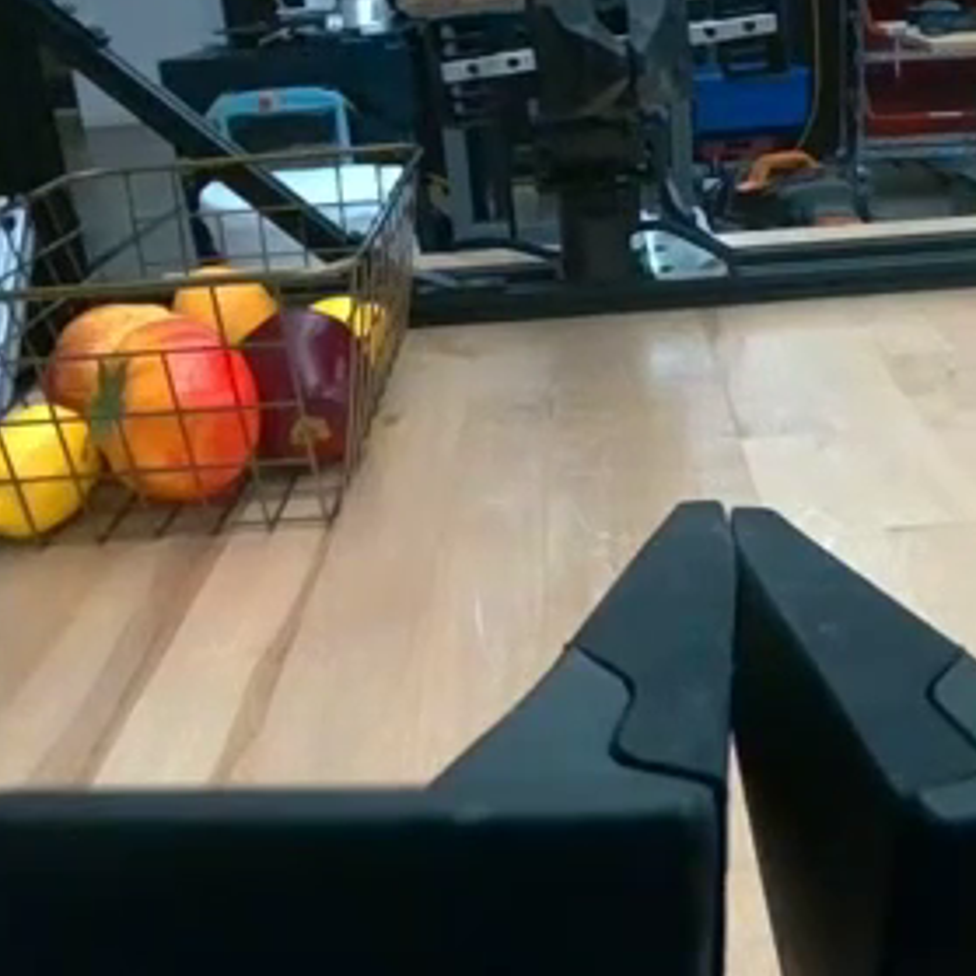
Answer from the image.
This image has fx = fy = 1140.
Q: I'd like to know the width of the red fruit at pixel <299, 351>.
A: Roughly 0.043 m
